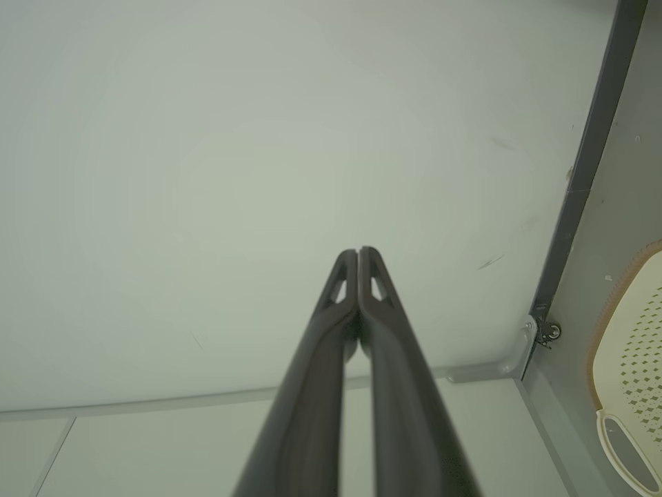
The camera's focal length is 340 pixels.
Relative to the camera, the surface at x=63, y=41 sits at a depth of 0.430 m.
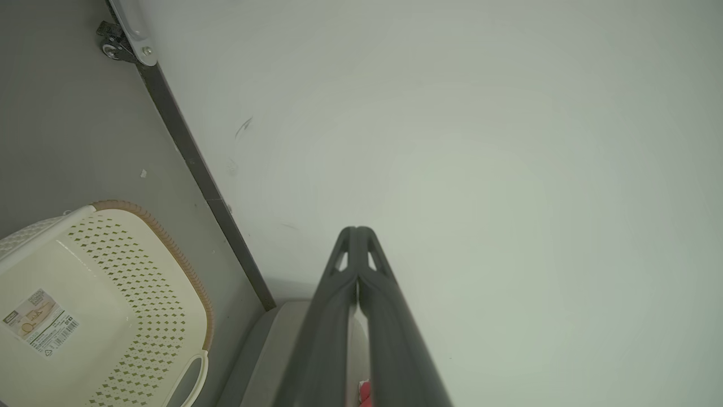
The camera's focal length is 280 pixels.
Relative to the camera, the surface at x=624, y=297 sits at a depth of 0.694 m.
